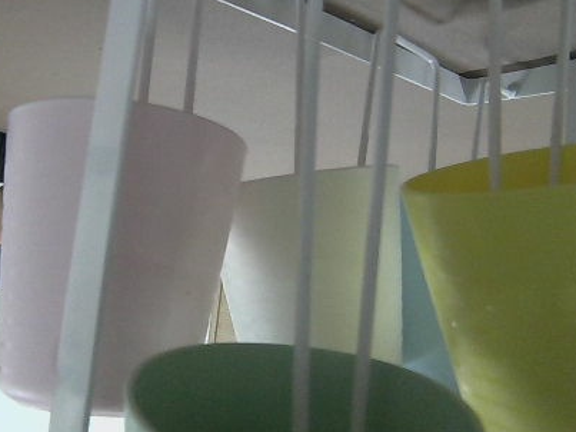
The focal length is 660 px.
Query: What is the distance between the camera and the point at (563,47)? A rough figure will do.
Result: 9 in.
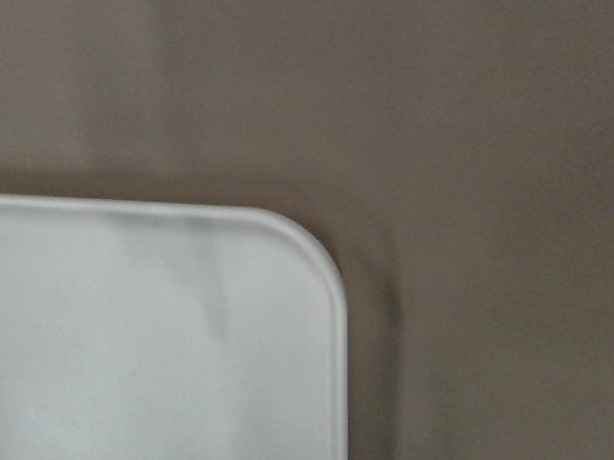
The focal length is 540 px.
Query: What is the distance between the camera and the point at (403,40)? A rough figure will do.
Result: 6 in.
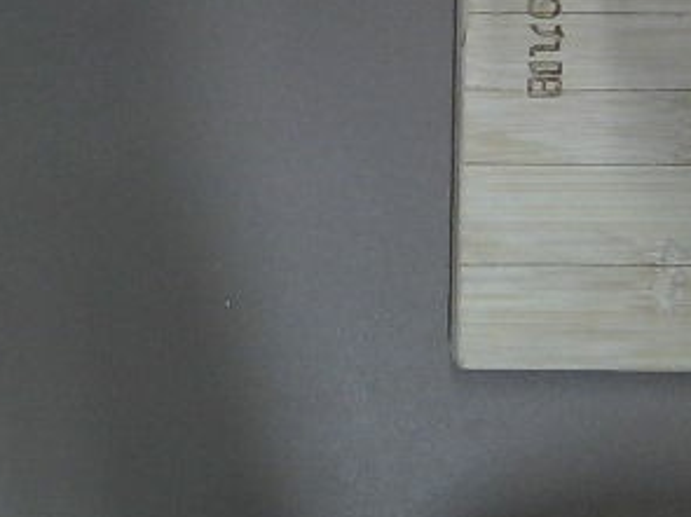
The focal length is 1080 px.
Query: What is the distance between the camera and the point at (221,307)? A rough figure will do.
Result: 14 in.
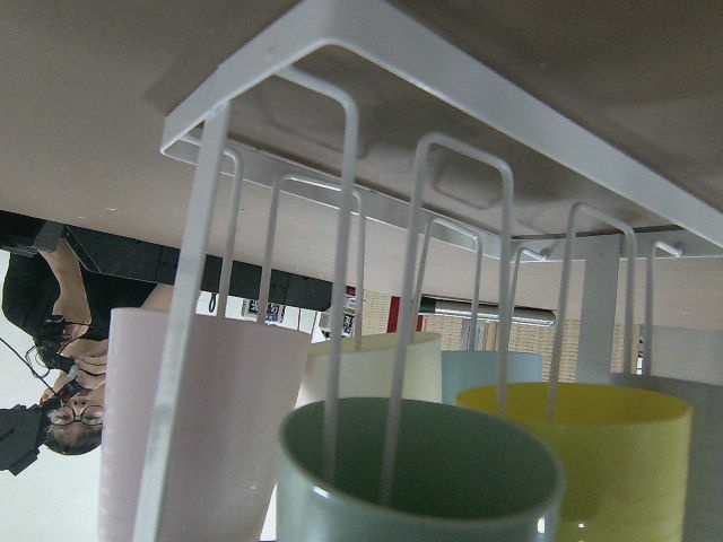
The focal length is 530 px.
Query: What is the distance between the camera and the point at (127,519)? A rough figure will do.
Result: 7 in.
